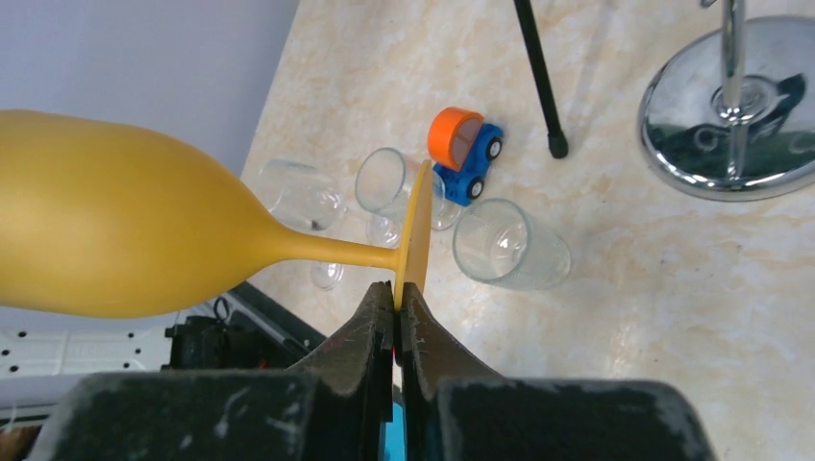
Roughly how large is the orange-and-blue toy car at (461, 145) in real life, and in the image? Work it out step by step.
Actual span ≈ 8.3 cm
Opposite edges: (444, 184), (477, 113)
Span in pixels = √((477 − 444)² + (184 − 113)²) = 78 px
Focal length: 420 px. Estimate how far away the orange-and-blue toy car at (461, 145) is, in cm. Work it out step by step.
Distance from the camera = focal length × actual span ÷ span in pixels = 420 × 8.3 ÷ 78 = 44.7 cm
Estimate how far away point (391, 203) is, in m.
0.396
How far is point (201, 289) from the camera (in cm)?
15.0
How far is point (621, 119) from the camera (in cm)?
39.0
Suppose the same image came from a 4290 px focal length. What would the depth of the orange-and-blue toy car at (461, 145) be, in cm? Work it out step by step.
Distance from the camera = focal length × actual span ÷ span in pixels = 4290 × 8.3 ÷ 78 = 456.5 cm
